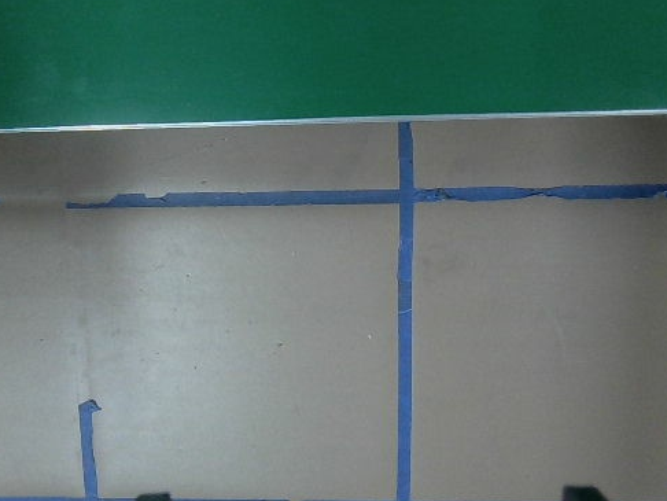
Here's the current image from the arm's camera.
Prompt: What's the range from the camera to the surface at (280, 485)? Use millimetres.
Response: about 489 millimetres

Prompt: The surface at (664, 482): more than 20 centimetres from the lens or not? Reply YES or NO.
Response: YES

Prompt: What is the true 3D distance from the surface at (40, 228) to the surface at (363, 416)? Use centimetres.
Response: about 28.1 centimetres

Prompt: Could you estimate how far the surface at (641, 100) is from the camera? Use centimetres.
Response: about 37.9 centimetres

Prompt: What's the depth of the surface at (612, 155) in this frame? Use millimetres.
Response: about 454 millimetres

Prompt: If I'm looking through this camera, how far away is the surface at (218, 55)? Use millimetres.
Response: about 381 millimetres

